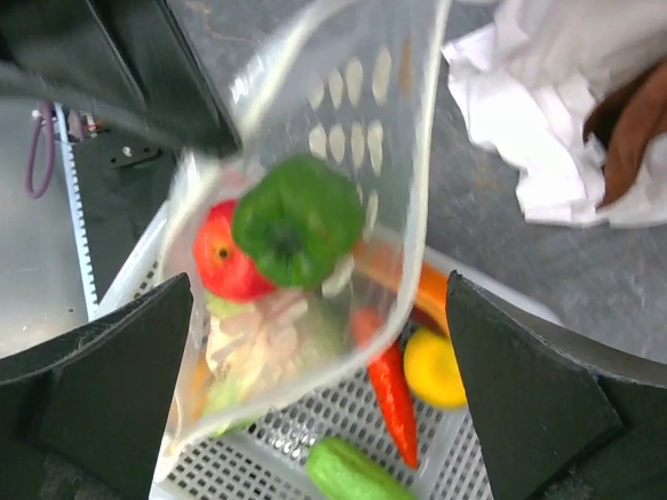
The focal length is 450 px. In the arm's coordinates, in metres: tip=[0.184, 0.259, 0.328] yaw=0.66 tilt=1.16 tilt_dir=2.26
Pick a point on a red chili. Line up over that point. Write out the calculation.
Red chili: at (386, 371)
Where the gripper would land: (342, 336)
Offset right in the image ≈ 0.040 m
Offset up in the image ≈ -0.033 m
Image right, in the arm's axes = (cos(yaw), sin(yaw)) = (cos(0.66), sin(0.66)) = (0.790, 0.613)
Image up, in the arm's axes = (-sin(yaw), cos(yaw)) = (-0.613, 0.790)
Move = offset right × image right + offset up × image up = 0.040 × (0.790, 0.613) + (-0.033) × (-0.613, 0.790) = (0.052, -0.002) m
Goal = tip + move = (0.184, 0.259) + (0.052, -0.002) = (0.236, 0.257) m
Distance to move = √(0.052² + (-0.002)²) = 0.052 m
Lined up to begin with (within 0.02 m)? 0.052 ≥ 0.02, so no
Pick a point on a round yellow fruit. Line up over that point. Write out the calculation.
Round yellow fruit: at (431, 365)
Where the gripper would land: (342, 336)
Offset right in the image ≈ 0.078 m
Offset up in the image ≈ -0.029 m
Image right, in the arm's axes = (cos(yaw), sin(yaw)) = (cos(0.66), sin(0.66)) = (0.790, 0.613)
Image up, in the arm's axes = (-sin(yaw), cos(yaw)) = (-0.613, 0.790)
Move = offset right × image right + offset up × image up = 0.078 × (0.790, 0.613) + (-0.029) × (-0.613, 0.790) = (0.079, 0.025) m
Goal = tip + move = (0.184, 0.259) + (0.079, 0.025) = (0.263, 0.284) m
Distance to move = √(0.079² + 0.025²) = 0.083 m
Lined up to begin with (within 0.02 m)? 0.083 ≥ 0.02, so no
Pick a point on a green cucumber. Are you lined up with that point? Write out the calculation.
Green cucumber: at (342, 471)
Where the gripper would land: (342, 336)
Offset right in the image ≈ -0.001 m
Offset up in the image ≈ -0.113 m
Image right, in the arm's axes = (cos(yaw), sin(yaw)) = (cos(0.66), sin(0.66)) = (0.790, 0.613)
Image up, in the arm's axes = (-sin(yaw), cos(yaw)) = (-0.613, 0.790)
Move = offset right × image right + offset up × image up = -0.001 × (0.790, 0.613) + (-0.113) × (-0.613, 0.790) = (0.068, -0.090) m
Goal = tip + move = (0.184, 0.259) + (0.068, -0.090) = (0.252, 0.169) m
Distance to move = √(0.068² + (-0.090)²) = 0.113 m
Lined up (within 0.02 m)? 0.113 ≥ 0.02, so no
